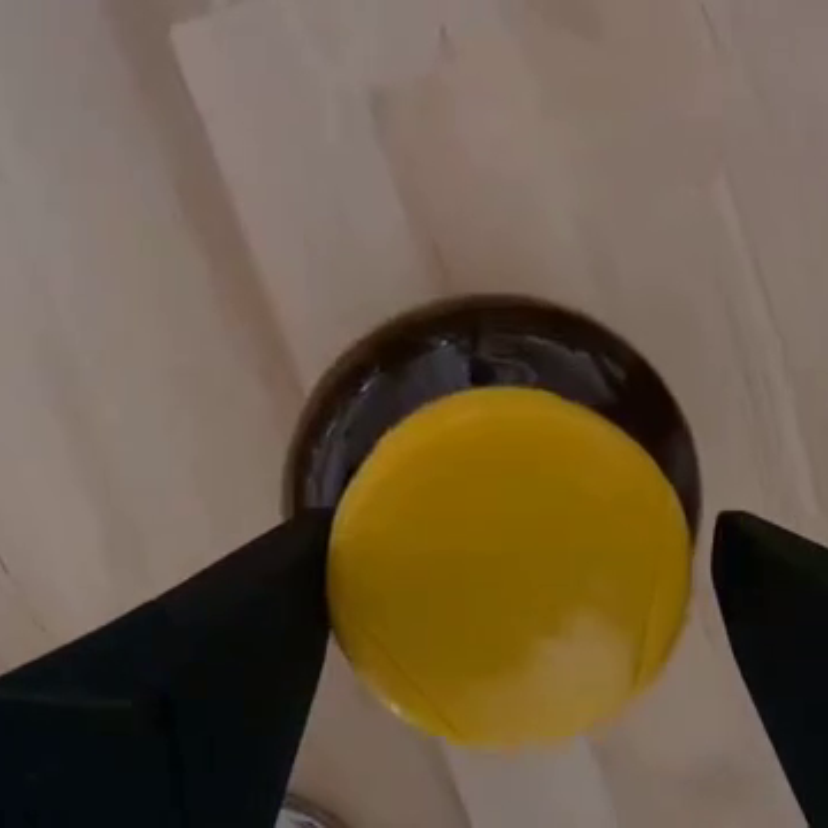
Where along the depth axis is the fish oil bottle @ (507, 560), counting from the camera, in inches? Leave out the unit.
3.8

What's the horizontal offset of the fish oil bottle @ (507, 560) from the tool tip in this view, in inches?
0.2 left

